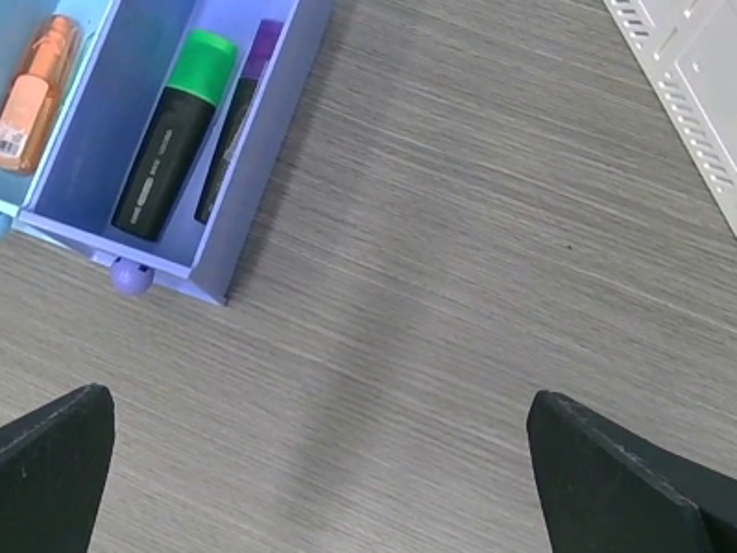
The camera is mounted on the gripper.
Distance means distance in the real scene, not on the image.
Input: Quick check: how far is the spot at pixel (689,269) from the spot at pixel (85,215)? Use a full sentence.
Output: Measured in 3D, the distance from the spot at pixel (689,269) to the spot at pixel (85,215) is 28.2 centimetres.
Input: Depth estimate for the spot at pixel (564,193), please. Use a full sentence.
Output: The spot at pixel (564,193) lies at roughly 35.6 centimetres from the camera.
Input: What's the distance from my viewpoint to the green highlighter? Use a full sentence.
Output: The green highlighter appears at a camera distance of 34.6 centimetres.
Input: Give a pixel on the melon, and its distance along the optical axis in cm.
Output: There isn't a melon in this view.
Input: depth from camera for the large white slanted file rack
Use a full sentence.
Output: The range from the camera to the large white slanted file rack is 31.5 centimetres.
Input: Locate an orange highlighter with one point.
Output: (34,95)
